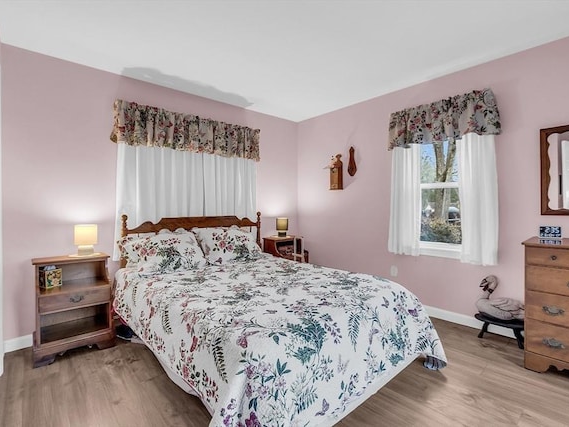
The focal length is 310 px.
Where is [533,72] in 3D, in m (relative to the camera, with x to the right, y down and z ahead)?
(2.15, -1.22, 2.65)

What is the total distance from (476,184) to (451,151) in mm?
530

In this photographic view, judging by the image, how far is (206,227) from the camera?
365 centimetres

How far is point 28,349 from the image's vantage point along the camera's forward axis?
2665 mm

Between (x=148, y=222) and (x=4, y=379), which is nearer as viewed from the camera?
(x=4, y=379)

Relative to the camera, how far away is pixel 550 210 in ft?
8.40

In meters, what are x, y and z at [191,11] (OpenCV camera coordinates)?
(-0.65, -1.41, 2.16)

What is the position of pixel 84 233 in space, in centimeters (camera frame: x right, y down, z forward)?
(-172, 17, 267)

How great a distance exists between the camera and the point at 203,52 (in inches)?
107

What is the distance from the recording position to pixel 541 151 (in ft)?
8.51

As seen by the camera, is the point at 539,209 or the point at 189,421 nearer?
the point at 189,421

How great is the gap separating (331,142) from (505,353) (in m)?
3.06

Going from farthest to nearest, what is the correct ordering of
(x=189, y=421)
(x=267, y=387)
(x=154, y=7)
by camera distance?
(x=154, y=7) > (x=189, y=421) > (x=267, y=387)

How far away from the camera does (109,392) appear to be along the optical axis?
2.04m

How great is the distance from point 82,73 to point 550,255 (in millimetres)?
4219

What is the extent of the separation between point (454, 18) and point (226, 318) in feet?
8.47

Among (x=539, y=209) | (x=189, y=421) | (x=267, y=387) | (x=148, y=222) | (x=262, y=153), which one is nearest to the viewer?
(x=267, y=387)

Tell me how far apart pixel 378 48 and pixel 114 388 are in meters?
3.30

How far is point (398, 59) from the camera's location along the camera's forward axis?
2.86 meters

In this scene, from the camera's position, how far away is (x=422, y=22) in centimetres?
228

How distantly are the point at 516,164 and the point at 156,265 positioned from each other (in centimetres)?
335

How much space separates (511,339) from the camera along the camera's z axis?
2789 mm

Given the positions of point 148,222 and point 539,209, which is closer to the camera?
point 539,209
